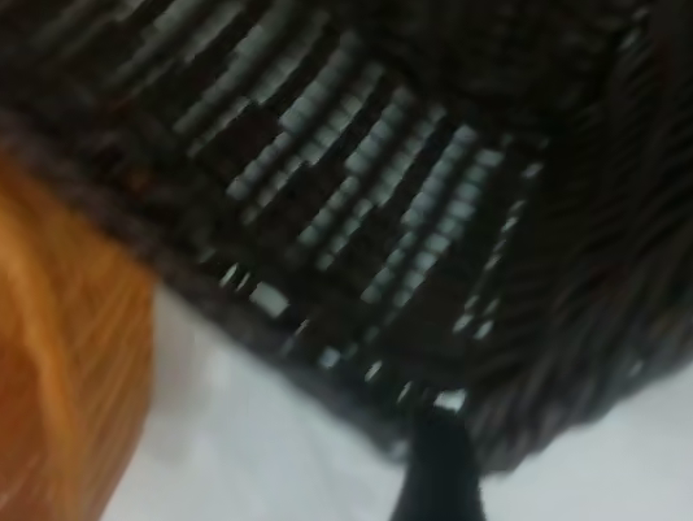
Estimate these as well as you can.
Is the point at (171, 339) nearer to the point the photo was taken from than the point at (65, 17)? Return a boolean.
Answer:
False
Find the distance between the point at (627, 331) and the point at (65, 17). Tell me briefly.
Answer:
Straight-line distance, the point at (627, 331) to the point at (65, 17): 146 mm.
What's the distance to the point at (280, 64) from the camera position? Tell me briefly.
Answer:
Relative to the camera, the point at (280, 64) sits at a depth of 202 mm.
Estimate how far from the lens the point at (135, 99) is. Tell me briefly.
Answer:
The point at (135, 99) appears at a camera distance of 183 mm.
